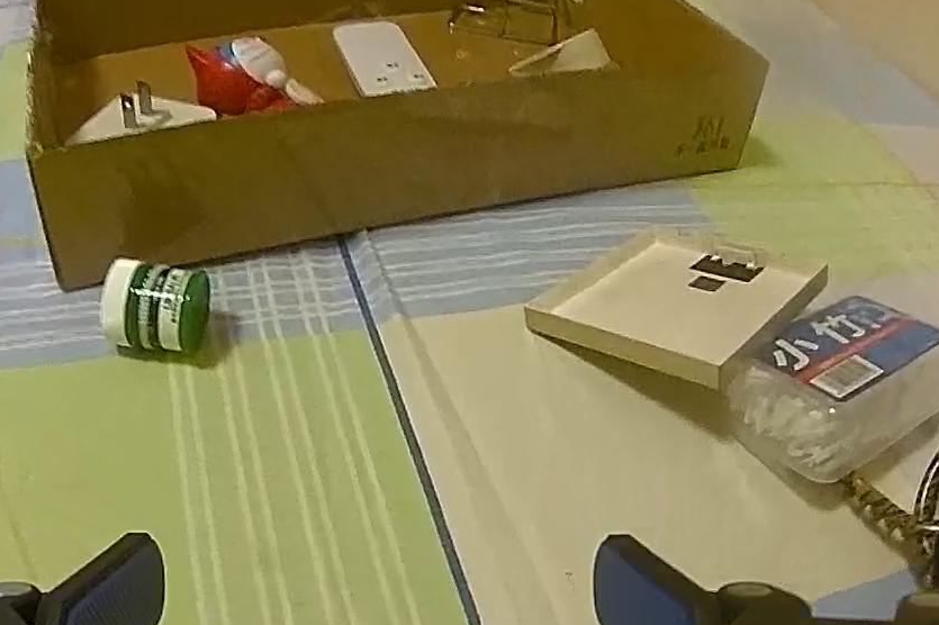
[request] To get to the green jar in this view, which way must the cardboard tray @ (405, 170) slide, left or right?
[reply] left
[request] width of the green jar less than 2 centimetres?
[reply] nope
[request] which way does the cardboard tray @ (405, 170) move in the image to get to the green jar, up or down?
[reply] down
